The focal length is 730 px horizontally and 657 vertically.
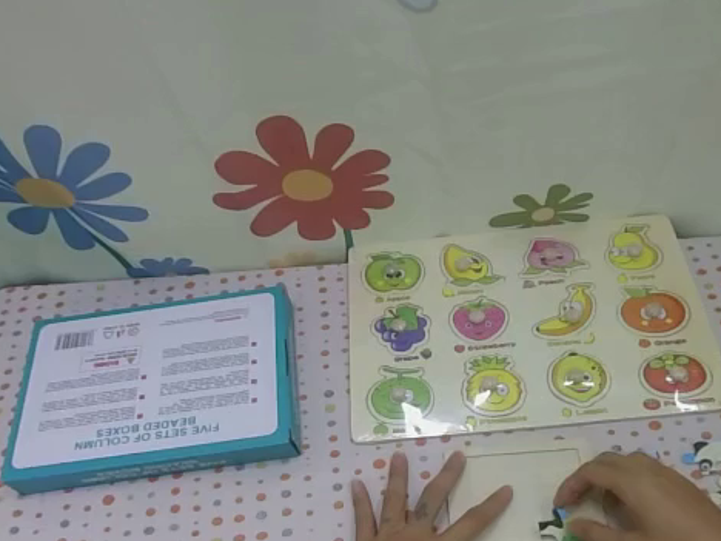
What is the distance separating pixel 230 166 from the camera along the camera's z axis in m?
0.606

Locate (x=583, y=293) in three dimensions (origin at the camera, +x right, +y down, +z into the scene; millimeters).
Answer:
(191, 22, 619)

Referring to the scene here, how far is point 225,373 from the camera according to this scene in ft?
1.950

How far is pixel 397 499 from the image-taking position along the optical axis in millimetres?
507

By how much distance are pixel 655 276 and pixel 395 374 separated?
0.799 feet

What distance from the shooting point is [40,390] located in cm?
61.4

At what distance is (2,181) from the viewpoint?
0.619 meters

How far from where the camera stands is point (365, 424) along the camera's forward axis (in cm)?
57.5

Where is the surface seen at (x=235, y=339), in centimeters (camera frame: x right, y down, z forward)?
(-10.4, 6.5, 61.6)

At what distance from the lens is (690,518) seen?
39.6cm

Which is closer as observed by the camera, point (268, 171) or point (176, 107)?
point (176, 107)

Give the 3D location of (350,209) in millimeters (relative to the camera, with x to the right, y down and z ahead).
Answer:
(-8, -58, 661)

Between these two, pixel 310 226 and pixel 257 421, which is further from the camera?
pixel 310 226

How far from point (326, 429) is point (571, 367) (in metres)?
0.204

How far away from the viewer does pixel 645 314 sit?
0.592 m

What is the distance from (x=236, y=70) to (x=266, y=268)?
9.33 inches

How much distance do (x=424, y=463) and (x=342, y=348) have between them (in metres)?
0.142

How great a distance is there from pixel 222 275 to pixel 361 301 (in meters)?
0.150

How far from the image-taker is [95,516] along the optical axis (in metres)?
0.566

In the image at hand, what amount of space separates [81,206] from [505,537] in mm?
450
